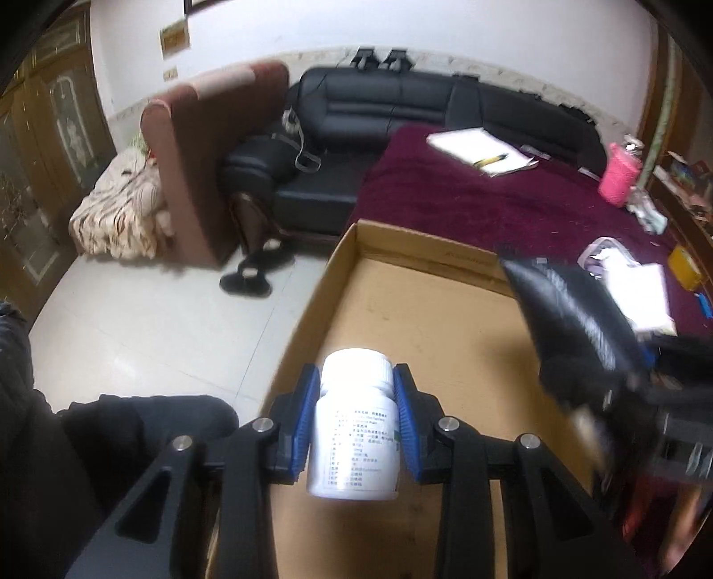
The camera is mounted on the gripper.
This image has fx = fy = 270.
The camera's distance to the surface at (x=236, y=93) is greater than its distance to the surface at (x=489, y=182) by 52.4 cm.
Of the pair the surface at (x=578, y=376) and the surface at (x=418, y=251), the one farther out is the surface at (x=418, y=251).
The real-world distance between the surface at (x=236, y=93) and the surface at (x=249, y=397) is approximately 134.0 cm.
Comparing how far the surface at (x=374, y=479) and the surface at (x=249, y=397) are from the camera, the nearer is the surface at (x=374, y=479).
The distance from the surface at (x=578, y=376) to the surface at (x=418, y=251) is 17.1 cm.
